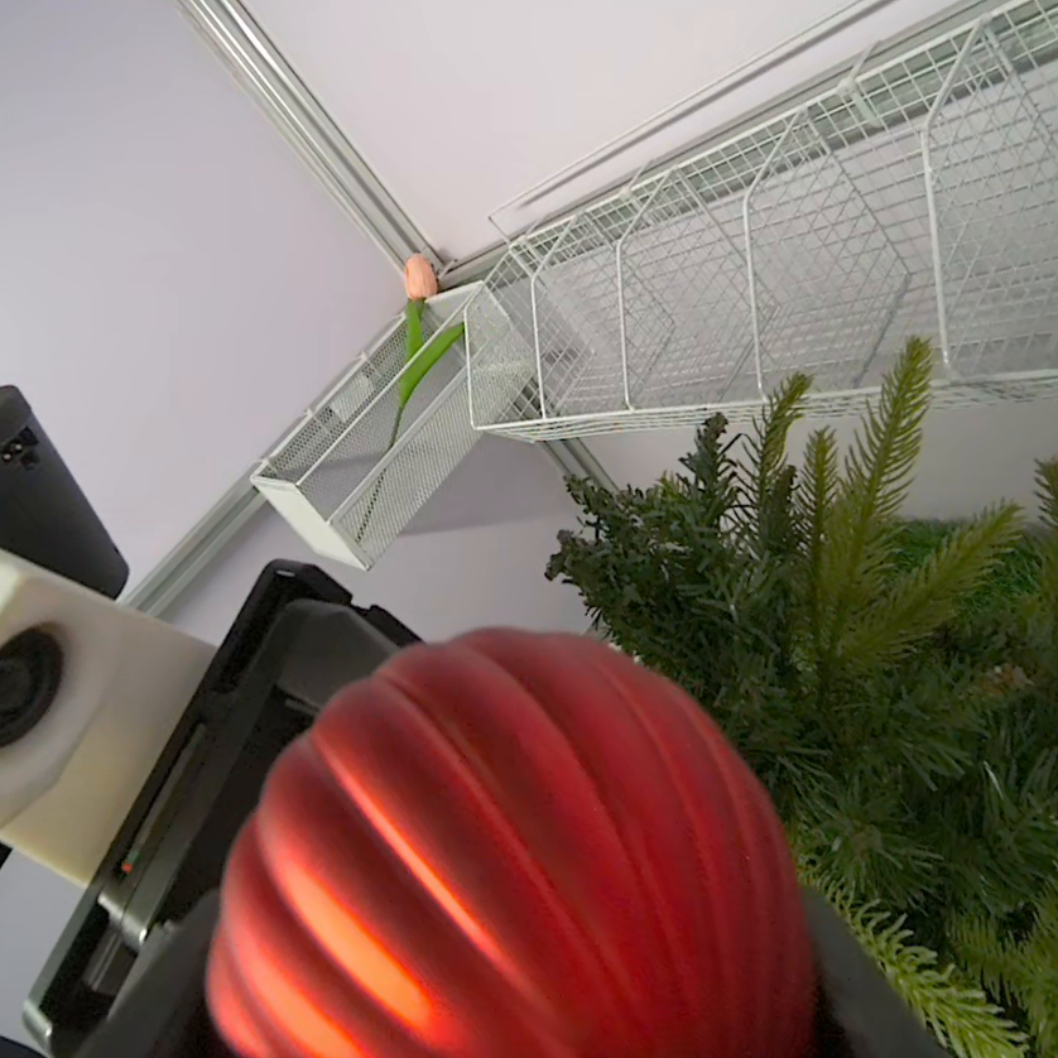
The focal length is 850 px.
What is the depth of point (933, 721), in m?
0.26
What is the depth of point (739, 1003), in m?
0.07
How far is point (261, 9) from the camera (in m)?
0.83
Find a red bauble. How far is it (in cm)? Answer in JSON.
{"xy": [513, 961], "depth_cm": 6.5}
